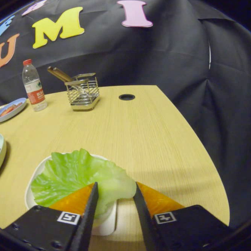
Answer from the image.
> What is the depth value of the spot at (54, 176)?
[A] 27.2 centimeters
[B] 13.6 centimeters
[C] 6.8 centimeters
[B]
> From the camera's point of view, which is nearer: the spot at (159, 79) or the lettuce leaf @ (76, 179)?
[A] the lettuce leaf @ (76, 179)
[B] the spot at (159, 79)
[A]
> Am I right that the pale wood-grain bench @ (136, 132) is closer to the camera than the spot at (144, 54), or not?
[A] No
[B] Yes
[B]
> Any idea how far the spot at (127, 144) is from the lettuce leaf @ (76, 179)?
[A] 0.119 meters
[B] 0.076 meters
[A]
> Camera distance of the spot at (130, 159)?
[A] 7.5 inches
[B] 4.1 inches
[A]
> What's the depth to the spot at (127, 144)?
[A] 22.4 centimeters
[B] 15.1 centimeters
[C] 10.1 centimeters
[A]
